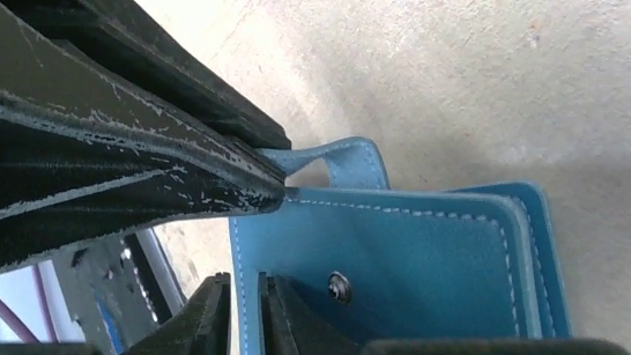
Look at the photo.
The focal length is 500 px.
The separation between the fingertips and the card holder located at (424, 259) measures 6.1 cm.
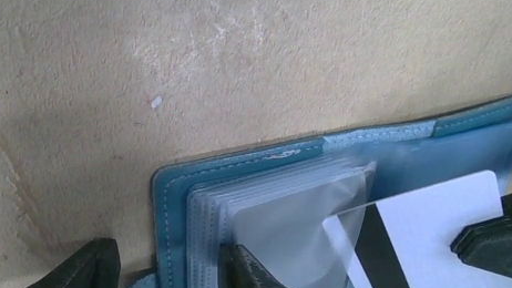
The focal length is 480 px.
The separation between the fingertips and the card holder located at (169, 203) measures 1.5 cm.
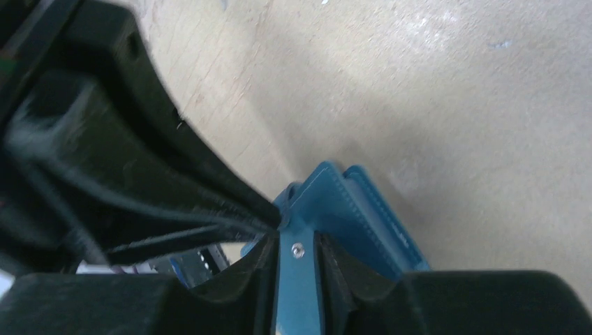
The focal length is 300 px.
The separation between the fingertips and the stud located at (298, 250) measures 2.3 cm.
